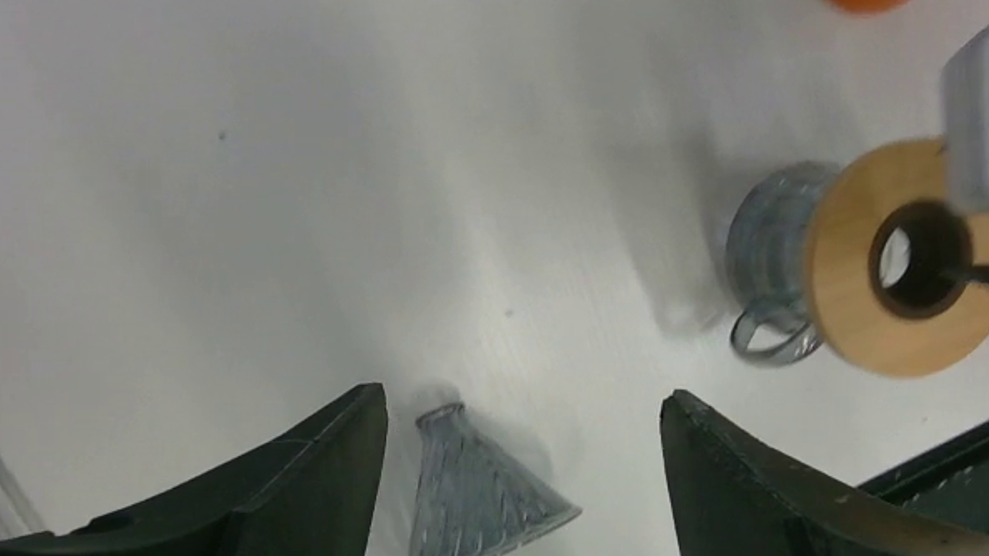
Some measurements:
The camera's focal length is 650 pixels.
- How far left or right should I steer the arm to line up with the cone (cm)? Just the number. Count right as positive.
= -1.9
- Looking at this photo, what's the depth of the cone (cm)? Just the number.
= 35.3
